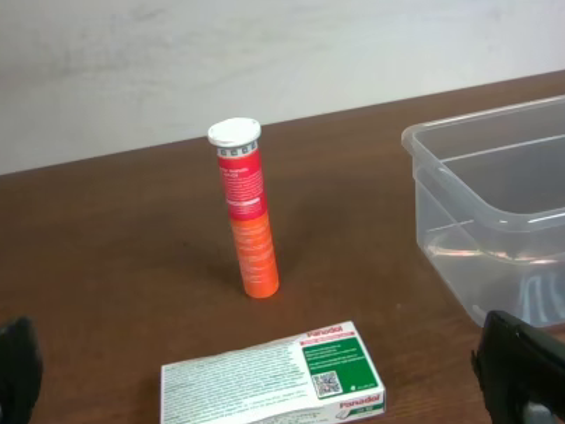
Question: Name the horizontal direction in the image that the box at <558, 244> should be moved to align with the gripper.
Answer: left

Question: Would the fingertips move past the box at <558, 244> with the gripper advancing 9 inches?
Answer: yes

